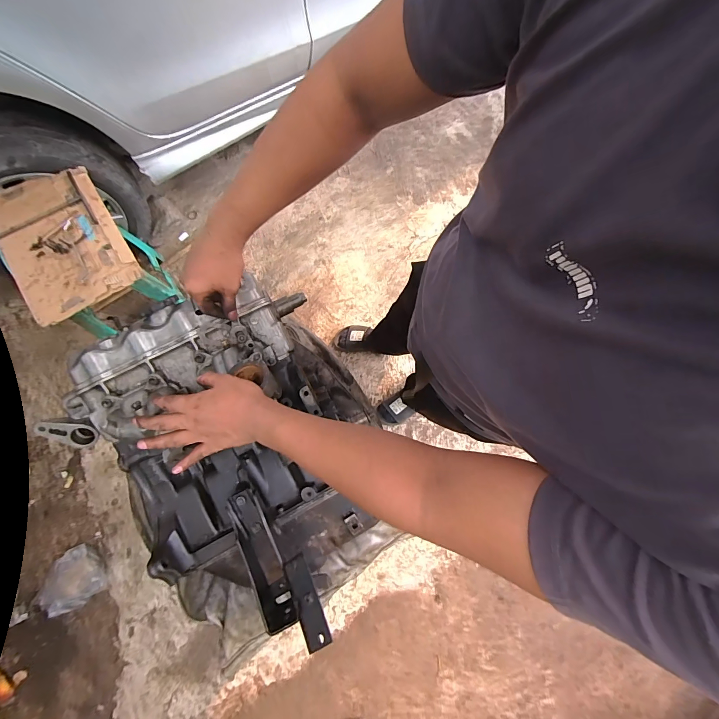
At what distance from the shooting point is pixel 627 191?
0.149 m

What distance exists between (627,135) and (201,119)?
1289 millimetres

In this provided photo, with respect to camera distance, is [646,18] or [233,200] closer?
[646,18]

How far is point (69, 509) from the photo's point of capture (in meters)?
1.177

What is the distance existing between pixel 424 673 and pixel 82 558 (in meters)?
1.133

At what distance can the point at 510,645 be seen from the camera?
3.616 ft

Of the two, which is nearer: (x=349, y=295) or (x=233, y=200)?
(x=233, y=200)

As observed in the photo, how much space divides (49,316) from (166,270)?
56.6 cm

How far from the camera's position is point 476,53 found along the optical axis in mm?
227

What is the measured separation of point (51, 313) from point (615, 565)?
118.8 centimetres

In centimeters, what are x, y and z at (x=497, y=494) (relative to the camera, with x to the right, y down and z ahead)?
(10.0, 9.8, 24.8)

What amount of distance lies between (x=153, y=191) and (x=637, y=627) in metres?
1.783

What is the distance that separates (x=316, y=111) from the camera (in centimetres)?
31.6

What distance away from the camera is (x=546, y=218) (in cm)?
18.9

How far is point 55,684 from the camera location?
1.036m

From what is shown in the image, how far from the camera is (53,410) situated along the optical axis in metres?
1.225

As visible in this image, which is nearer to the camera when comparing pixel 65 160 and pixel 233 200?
pixel 233 200

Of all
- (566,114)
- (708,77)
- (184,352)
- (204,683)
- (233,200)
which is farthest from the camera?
(204,683)

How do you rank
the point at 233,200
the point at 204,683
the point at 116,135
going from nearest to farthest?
1. the point at 233,200
2. the point at 116,135
3. the point at 204,683

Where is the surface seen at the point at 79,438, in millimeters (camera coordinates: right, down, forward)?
(-431, 121, 527)

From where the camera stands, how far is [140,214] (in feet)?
4.047

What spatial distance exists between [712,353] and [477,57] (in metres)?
0.229

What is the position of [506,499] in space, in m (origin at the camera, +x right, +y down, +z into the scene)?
(0.103, 0.098, 0.240)
